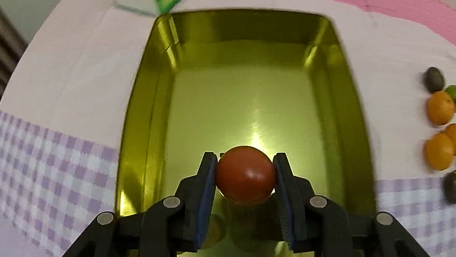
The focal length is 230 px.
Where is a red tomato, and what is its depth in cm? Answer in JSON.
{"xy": [246, 173], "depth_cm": 10.2}
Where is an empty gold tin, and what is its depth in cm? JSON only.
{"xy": [144, 109], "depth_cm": 18.0}
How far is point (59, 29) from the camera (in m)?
0.267
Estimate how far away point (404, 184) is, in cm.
17.5
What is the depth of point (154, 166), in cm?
17.8
